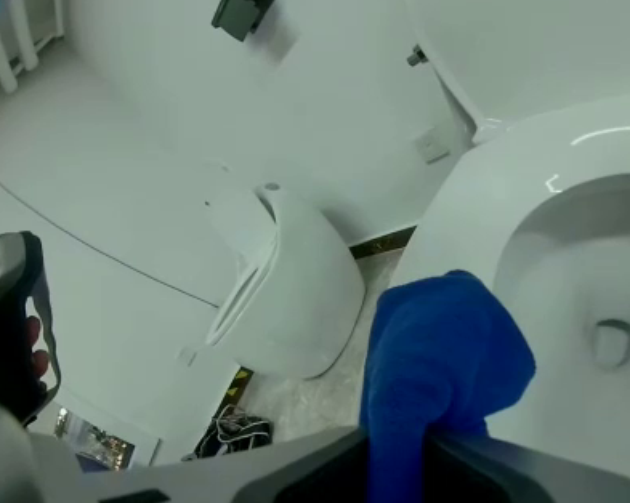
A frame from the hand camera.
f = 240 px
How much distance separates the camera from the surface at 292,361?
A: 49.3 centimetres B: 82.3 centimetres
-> B: 82.3 centimetres
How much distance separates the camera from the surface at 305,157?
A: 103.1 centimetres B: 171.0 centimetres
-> A: 103.1 centimetres
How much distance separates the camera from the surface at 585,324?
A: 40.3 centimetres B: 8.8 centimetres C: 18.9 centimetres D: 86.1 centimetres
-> C: 18.9 centimetres
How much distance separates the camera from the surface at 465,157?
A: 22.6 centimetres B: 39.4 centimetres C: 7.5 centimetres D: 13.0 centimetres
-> A: 22.6 centimetres
